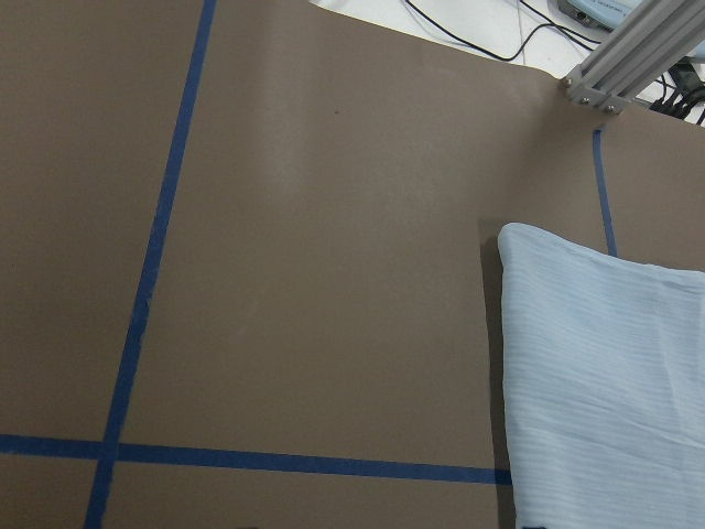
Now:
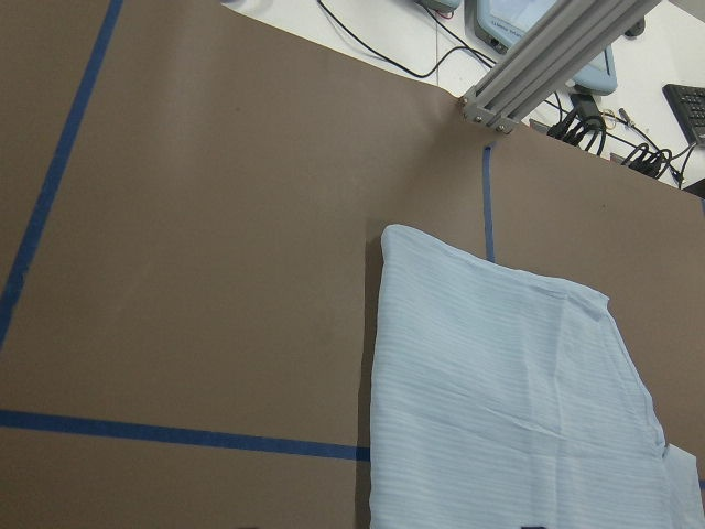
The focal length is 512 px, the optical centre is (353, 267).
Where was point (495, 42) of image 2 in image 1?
[581, 15]
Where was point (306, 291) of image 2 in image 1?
[426, 302]
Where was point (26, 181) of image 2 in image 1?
[140, 204]
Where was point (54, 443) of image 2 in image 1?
[191, 478]
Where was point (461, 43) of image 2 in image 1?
[545, 20]
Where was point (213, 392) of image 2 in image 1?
[342, 417]
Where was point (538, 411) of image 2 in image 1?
[685, 421]
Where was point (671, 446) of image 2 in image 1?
out of view
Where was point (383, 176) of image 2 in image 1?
[492, 171]
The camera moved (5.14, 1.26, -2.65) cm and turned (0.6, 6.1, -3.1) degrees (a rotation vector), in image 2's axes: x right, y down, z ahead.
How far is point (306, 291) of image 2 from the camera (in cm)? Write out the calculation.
Same point in image 1: (426, 302)
Lens distortion: small
With the camera's turn undone = (426, 302) rotated by (-0.6, -6.1, 3.1) degrees = (369, 309)
Shift in x = 369 - 306 = 63 px
Pixels from centre = 369 - 353 = 16 px
Depth = (focal length · move right - pixels from centre · move ahead) / shift = (512 · 5.14 - 16 · (-2.65)) / 63 = (2631.68 - (-42.4)) / 63 = 2674.08 / 63 = 42.4 cm
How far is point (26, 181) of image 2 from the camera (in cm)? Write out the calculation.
Same point in image 1: (140, 204)
Lens distortion: small
With the camera's turn undone = (140, 204) rotated by (-0.6, -6.1, 3.1) degrees = (77, 193)
Shift in x = 77 - 26 = 51 px
Pixels from centre = 77 - 353 = -276 px
Depth = (focal length · move right - pixels from centre · move ahead) / shift = (512 · 5.14 - (-276) · (-2.65)) / 51 = (2631.68 - 731.4) / 51 = 1900.28 / 51 = 37.3 cm
